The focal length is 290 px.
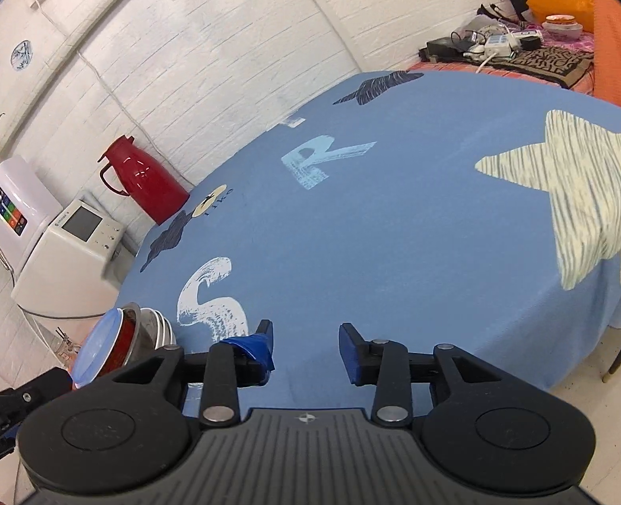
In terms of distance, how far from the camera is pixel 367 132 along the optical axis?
0.42 meters

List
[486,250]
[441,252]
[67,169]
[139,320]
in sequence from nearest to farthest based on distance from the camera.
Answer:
1. [486,250]
2. [441,252]
3. [139,320]
4. [67,169]

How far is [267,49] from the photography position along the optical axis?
74.3 centimetres

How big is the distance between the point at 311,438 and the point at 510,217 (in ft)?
0.69

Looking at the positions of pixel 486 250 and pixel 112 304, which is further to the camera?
pixel 112 304

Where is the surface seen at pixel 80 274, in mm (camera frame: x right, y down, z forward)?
(-689, 65, 690)

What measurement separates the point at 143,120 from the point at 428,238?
2.975ft

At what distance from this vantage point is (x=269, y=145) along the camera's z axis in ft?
2.26

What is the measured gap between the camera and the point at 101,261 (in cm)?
69.8

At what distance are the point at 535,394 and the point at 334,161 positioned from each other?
397 millimetres

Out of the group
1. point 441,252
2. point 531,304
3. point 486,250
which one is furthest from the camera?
point 441,252

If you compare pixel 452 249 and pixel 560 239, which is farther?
pixel 452 249

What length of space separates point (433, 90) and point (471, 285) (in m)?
0.39

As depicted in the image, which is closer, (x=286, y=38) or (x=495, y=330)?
(x=495, y=330)

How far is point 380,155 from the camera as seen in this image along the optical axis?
1.147ft

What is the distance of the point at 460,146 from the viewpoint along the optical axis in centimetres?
27.3

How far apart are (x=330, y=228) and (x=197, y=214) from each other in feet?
1.44

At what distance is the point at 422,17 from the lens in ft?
2.48

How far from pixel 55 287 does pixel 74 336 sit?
0.704 feet

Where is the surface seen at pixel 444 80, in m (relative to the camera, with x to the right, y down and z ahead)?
(0.236, -0.304, 0.421)

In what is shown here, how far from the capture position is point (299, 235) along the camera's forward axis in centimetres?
32.4

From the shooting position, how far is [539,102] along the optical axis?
0.24 metres

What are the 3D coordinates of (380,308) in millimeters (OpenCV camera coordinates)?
(49, 39, 201)
